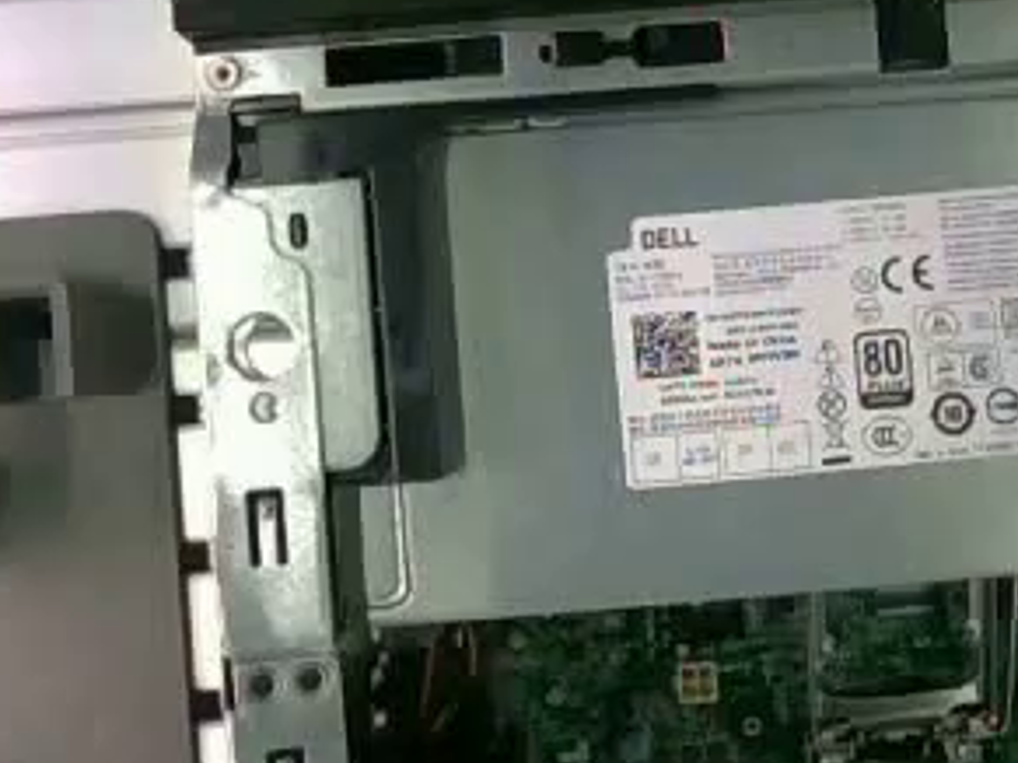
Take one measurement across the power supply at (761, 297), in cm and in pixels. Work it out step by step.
Actual size ≈ 7.8 cm
Edge pixels: (745, 93), (785, 588)
Size in pixels = √((785 - 745)² + (588 - 93)²) = 497 px
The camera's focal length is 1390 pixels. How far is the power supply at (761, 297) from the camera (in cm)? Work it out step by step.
Depth = focal length × actual size / size in pixels = 1390 × 7.8 / 497 = 21.8 cm
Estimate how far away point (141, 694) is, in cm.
36.6
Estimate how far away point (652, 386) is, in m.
0.22
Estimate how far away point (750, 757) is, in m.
0.35
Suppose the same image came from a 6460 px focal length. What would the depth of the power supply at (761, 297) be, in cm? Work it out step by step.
Depth = focal length × actual size / size in pixels = 6460 × 7.8 / 497 = 101.4 cm
